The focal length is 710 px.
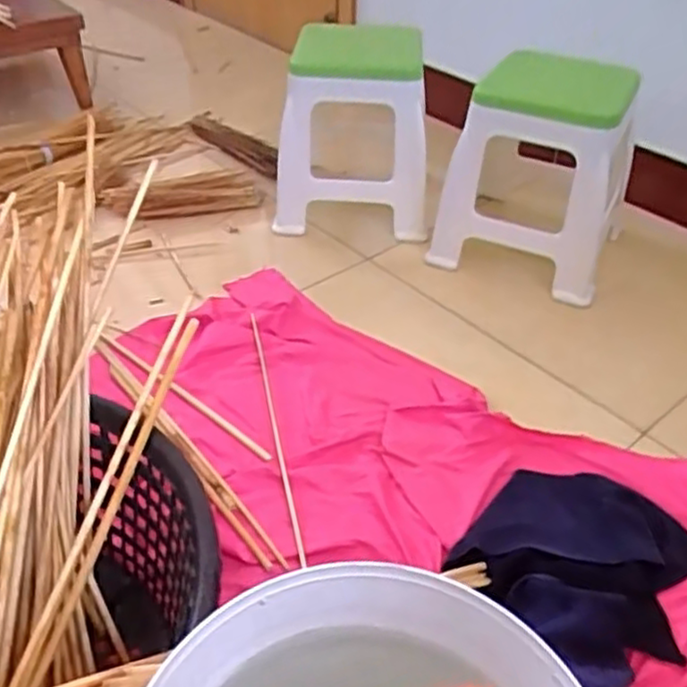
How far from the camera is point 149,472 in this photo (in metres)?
0.728

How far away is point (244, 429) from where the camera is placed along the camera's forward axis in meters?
1.014

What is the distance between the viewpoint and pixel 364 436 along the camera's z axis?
39.74 inches

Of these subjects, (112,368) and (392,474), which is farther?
(112,368)

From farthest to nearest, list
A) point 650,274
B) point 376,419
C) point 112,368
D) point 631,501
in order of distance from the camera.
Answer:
point 650,274 > point 112,368 > point 376,419 > point 631,501

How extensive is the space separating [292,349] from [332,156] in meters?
0.472

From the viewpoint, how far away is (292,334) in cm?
116.9

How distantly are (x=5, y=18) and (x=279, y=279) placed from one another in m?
0.990

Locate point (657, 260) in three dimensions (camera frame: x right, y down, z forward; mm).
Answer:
(581, -153, 1321)

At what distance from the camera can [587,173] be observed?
1144 mm

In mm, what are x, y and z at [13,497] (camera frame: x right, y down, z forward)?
(-295, 138, 639)

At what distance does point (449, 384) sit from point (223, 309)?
1.346 ft

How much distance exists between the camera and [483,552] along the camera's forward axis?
82.2 centimetres

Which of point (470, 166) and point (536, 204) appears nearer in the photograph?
point (470, 166)

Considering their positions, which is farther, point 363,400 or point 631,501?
point 363,400

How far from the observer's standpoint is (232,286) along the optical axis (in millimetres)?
1271

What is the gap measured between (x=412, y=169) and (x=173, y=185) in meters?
0.515

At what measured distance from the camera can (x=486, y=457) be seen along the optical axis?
969 mm

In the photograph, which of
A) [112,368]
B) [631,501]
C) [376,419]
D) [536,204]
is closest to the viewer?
[631,501]

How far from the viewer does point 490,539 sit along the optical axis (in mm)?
847

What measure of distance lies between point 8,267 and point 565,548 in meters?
0.713

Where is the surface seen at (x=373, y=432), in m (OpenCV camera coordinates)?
(0.043, 0.127, 1.017)

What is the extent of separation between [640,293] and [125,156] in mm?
1192
